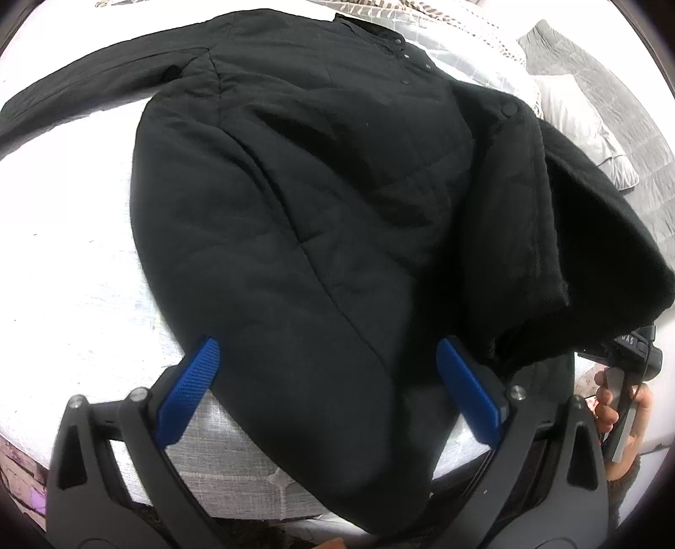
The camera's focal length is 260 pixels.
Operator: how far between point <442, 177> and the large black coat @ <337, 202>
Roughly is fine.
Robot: 7 cm.
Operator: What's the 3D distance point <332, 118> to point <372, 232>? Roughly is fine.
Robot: 7 cm.
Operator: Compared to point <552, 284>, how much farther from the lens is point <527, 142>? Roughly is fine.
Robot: 3 cm.
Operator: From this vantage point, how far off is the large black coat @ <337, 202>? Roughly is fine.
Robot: 15 cm.
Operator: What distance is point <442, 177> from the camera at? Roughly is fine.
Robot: 15 cm.
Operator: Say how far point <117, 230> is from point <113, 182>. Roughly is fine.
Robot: 4 cm.
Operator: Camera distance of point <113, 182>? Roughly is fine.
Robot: 13 cm.
